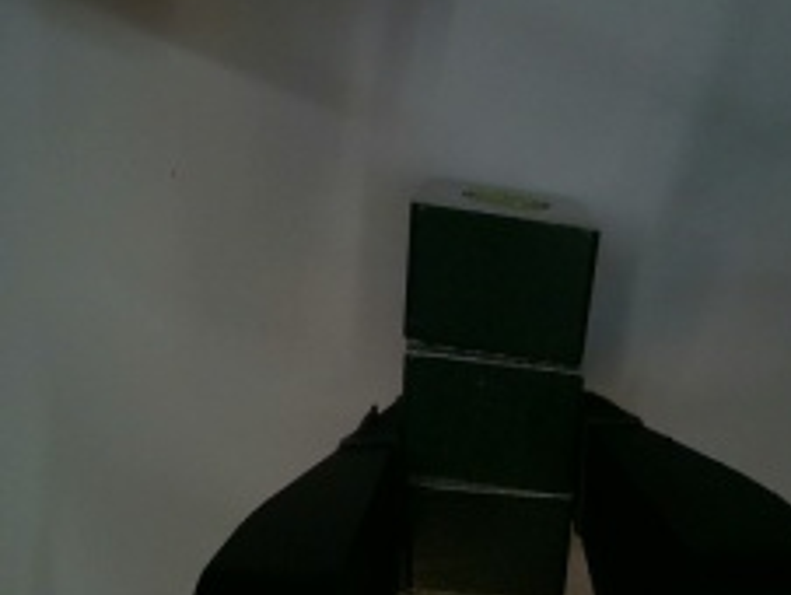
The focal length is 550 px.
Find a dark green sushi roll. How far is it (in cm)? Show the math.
Position in the image: (502, 341)
Edge pixels: (411, 259), (588, 285)
Size in the image = √((588 - 411)² + (285 - 259)²) = 179 px
True size ≈ 3.5 cm
Depth = focal length · true size / size in the image = 550 · 3.5 / 179 = 10.8 cm
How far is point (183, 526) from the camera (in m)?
0.20
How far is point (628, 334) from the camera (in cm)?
15.7
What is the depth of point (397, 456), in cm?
11.2
